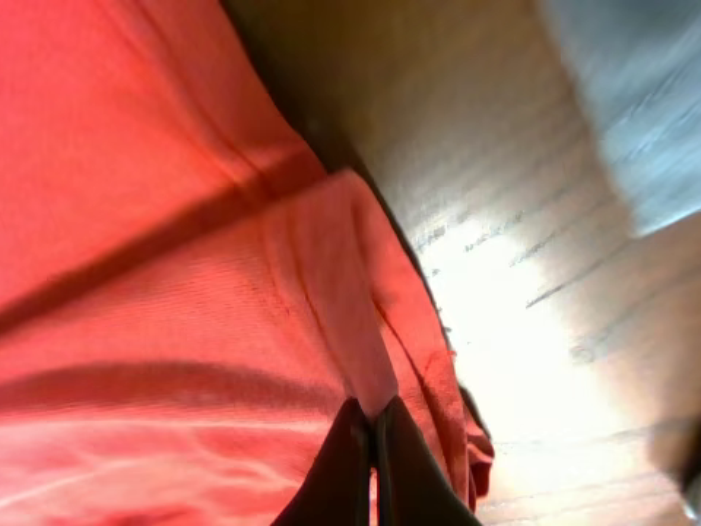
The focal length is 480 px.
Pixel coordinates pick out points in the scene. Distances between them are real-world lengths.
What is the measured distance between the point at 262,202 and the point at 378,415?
52 millimetres

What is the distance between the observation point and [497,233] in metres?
0.106

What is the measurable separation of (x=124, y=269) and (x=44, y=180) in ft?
0.085

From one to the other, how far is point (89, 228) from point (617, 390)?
14.4 cm

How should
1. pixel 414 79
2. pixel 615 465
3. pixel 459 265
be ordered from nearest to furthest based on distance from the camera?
pixel 414 79, pixel 459 265, pixel 615 465

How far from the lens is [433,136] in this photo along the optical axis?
0.095m

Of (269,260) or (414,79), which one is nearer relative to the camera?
(414,79)

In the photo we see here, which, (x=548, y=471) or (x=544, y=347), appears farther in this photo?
(x=548, y=471)

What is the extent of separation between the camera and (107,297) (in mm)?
122

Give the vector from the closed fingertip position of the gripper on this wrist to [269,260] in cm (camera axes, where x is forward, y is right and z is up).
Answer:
(1.7, -2.3, 3.5)

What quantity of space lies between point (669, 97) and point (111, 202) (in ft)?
0.361

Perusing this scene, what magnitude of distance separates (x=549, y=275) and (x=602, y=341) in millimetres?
27

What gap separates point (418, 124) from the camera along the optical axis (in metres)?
0.094

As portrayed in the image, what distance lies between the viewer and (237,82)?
9.2cm

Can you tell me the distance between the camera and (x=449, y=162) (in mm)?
98

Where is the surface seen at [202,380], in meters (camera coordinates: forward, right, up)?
(0.135, -0.042, -0.033)

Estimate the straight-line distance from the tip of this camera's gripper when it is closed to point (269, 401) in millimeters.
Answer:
49

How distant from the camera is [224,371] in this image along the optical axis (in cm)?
13.4

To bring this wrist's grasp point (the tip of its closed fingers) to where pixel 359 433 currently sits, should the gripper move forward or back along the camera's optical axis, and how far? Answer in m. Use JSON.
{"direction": "back", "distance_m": 0.017}

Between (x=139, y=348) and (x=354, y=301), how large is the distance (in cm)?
6.2

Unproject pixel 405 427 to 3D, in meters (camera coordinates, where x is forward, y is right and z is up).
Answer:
(0.080, 0.009, -0.028)

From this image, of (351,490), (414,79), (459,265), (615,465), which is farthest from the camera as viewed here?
(615,465)

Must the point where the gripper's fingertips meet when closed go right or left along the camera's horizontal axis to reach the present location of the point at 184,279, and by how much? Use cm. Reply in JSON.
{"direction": "left", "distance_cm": 4.4}

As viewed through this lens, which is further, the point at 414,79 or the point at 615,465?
the point at 615,465

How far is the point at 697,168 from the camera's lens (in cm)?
7.2

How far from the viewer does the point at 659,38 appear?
0.066 m

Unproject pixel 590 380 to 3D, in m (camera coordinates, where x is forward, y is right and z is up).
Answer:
(0.128, 0.067, -0.033)
